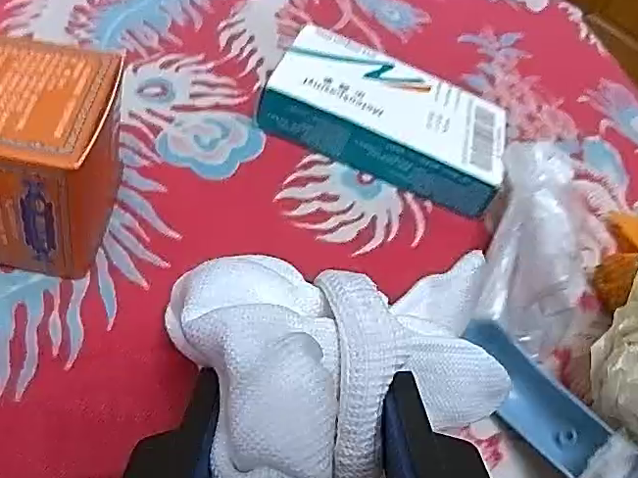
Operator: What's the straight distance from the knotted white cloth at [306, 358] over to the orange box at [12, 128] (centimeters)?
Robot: Roughly 8.4 centimeters
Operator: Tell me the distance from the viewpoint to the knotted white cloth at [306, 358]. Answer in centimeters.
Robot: Roughly 11.1 centimeters
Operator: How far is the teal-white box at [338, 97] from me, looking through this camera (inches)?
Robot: Roughly 8.1 inches
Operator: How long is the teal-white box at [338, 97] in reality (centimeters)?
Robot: Roughly 8.8 centimeters
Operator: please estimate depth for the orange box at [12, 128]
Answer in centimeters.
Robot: Roughly 12.6 centimeters
